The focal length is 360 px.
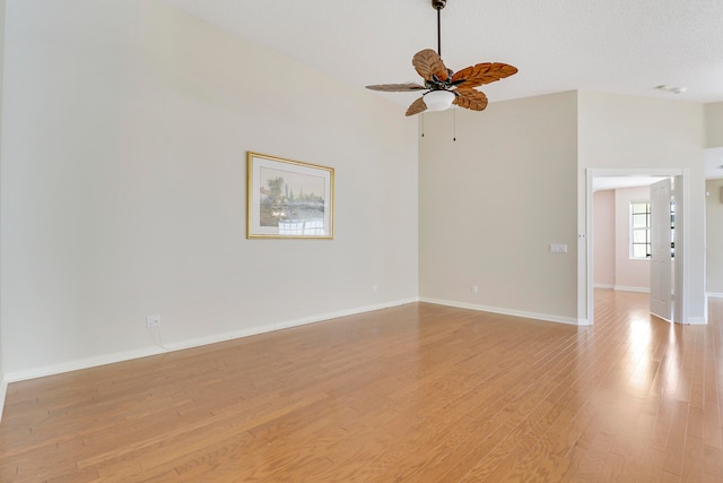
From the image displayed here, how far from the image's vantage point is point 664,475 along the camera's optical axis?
1739mm

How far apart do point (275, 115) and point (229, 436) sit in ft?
11.7

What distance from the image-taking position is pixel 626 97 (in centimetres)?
513

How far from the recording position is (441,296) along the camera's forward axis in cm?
638

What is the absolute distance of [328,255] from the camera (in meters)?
5.12

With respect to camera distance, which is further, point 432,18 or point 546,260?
point 546,260

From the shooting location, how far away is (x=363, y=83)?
17.2ft

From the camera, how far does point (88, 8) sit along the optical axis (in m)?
3.11

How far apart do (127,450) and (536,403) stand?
8.31 feet

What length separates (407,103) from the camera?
6.04m

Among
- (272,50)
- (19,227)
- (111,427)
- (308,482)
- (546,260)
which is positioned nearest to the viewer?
(308,482)

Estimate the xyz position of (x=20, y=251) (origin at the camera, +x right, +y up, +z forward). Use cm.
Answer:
(-265, -8, 281)

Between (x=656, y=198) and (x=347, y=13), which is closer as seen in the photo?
(x=347, y=13)

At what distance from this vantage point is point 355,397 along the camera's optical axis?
8.55 feet

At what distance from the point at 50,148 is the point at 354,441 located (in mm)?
3242

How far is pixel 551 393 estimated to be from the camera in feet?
8.82

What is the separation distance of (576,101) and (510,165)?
1195 millimetres

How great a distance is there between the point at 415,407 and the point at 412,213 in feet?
14.5

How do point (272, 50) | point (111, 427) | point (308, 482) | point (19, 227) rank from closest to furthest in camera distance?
point (308, 482) < point (111, 427) < point (19, 227) < point (272, 50)

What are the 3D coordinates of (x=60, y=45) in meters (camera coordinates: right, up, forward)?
(-2.49, 1.61, 2.98)

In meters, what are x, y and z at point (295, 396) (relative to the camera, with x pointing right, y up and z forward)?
(-0.48, -1.12, 2.61)

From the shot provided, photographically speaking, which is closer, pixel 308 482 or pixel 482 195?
pixel 308 482

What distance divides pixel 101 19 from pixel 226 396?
337 cm
